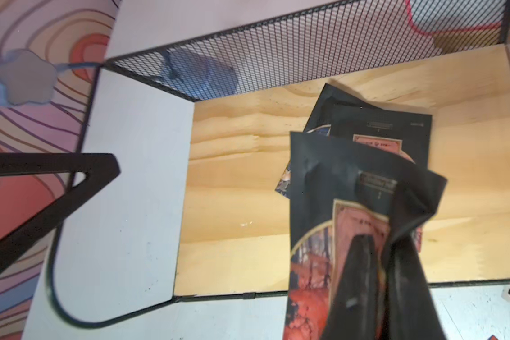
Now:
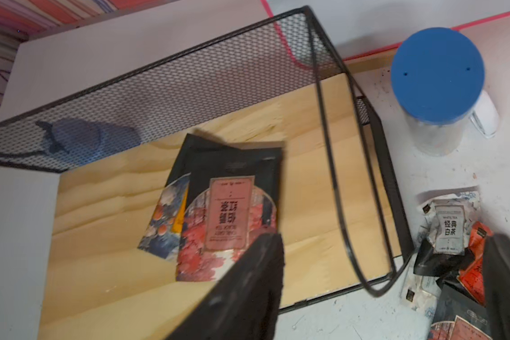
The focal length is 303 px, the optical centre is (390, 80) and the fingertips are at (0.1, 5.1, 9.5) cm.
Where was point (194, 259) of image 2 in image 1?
[337, 214]
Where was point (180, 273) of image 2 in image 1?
[321, 224]
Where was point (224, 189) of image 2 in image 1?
[368, 148]
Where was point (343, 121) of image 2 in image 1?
[505, 97]
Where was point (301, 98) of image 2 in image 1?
[451, 64]
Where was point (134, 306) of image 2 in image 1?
[272, 246]
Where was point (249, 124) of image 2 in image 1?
[391, 84]
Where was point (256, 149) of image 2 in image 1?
[401, 112]
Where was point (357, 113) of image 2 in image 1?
out of view
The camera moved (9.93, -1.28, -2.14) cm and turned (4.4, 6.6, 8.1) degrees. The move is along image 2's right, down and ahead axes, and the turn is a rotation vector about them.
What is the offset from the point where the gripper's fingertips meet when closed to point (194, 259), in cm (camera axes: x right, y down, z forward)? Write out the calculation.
Same point in image 1: (337, 214)
Lens distortion: small
Corrected for the turn = (337, 214) rotated by (-4.4, -6.6, -8.1) degrees = (320, 256)
Parallax in x = 320 - 194 = 126 px
Pixels from centre = 320 - 390 = -70 px
Depth = (focal length · move right - pixels from centre · move ahead) / parallax = (303 · 9.93 - (-70) · (-2.14)) / 126 = (3008.79 - 149.8) / 126 = 2858.99 / 126 = 22.7 cm
Right of the camera ≈ -14.6 cm
Down from the camera ≈ 12.5 cm
Offset = (right, down, depth) - fingertips = (-14.6, 12.5, 22.7) - (0.1, 5.1, 9.5) = (-14.7, 7.4, 13.2) cm
Between the fingers? no
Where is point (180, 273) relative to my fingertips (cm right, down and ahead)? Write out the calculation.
Same point in image 1: (321, 224)
Lens distortion: small
Corrected for the turn = (321, 224) rotated by (-4.4, -6.6, -8.1) degrees = (304, 270)
Parallax in x = 304 - 180 = 124 px
Pixels from centre = 304 - 390 = -86 px
Depth = (focal length · move right - pixels from centre · move ahead) / parallax = (303 · 9.93 - (-86) · (-2.14)) / 124 = (3008.79 - 184.04) / 124 = 2824.75 / 124 = 22.8 cm
Right of the camera ≈ -15.7 cm
Down from the camera ≈ 13.6 cm
Offset = (right, down, depth) - fingertips = (-15.7, 13.6, 22.8) - (0.1, 5.1, 9.5) = (-15.8, 8.5, 13.3) cm
Between the fingers? no
